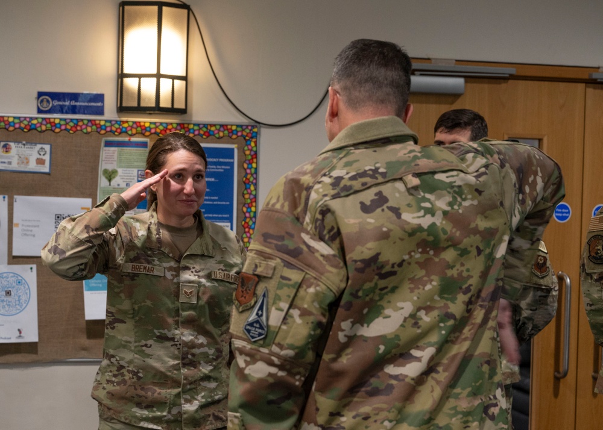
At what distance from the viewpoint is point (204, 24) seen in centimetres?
300

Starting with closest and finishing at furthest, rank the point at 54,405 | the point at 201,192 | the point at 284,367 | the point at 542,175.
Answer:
the point at 284,367
the point at 542,175
the point at 201,192
the point at 54,405

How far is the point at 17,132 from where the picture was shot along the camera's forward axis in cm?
287

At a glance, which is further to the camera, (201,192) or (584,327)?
(584,327)

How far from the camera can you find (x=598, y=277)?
7.86 feet

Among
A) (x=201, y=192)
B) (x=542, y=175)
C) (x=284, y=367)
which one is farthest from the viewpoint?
(x=201, y=192)

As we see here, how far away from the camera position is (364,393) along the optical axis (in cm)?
113

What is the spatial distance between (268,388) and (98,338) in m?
2.05

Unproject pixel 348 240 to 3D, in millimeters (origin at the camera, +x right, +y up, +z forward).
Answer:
(86, -47, 1092)

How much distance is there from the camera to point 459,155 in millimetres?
1253

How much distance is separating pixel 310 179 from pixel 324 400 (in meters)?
0.43

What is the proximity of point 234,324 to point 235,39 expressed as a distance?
7.21ft

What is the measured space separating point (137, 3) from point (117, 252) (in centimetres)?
147

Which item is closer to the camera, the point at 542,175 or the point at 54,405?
the point at 542,175

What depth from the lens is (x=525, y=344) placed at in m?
3.23

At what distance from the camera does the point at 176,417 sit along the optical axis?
192 centimetres

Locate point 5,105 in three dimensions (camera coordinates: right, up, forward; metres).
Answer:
(-1.43, 0.53, 2.88)

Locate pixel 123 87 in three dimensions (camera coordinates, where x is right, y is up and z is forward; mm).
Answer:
(-865, 624, 2896)

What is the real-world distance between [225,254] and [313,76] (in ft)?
4.41

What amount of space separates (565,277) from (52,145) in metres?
2.74

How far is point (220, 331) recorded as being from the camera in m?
2.02

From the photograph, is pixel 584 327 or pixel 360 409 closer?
pixel 360 409

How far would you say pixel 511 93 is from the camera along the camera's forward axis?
3.28 meters
